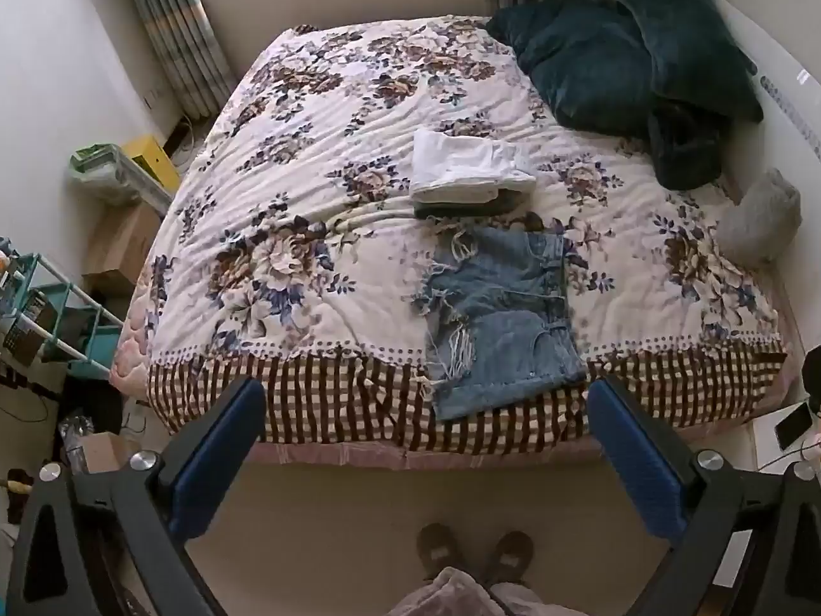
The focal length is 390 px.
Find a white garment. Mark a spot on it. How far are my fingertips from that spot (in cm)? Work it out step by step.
Where the fingertips would meet: at (425, 363), depth ≈ 13.1 cm
White garment: at (453, 170), depth ≈ 93.5 cm
Ahead = object depth - fingertip depth = 93.5 - 13.1 = 80.4 cm
Right of the fingertips ≈ 6.7 cm
Down from the fingertips ≈ -25.8 cm
Total distance = sqrt(ahead^2 + right^2 + down^2) = sqrt(80.4^2 + 6.7^2 + (-25.8)^2) = 84.7 cm
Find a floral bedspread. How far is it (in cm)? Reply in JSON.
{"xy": [290, 256], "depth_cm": 94.3}
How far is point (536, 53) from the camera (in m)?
1.251
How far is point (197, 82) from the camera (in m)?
2.020
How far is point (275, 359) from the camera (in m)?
0.785
